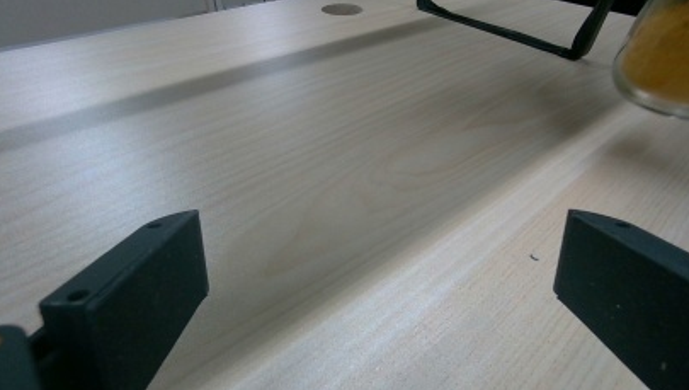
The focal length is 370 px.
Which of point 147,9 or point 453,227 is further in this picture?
point 147,9

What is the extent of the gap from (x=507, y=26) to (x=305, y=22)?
0.225 m

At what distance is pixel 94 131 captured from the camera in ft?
0.776

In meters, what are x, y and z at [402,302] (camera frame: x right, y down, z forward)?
(0.023, 0.043, 0.147)

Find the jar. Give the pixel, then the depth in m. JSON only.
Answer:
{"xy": [667, 55], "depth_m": 0.176}

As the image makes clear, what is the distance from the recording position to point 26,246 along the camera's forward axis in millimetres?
166

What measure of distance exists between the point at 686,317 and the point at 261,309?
125 mm

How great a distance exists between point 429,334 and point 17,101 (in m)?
0.317

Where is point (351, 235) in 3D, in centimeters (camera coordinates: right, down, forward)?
(0.3, 1.9, 17.4)

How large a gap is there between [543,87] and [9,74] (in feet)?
1.405

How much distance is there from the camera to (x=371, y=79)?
301 mm

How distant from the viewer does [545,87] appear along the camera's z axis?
29.3 cm

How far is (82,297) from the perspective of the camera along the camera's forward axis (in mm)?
61

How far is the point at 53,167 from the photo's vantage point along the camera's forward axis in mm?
208

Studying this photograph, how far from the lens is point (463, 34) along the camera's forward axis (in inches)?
15.07

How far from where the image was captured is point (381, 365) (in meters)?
0.128

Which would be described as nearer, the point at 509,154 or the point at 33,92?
the point at 509,154
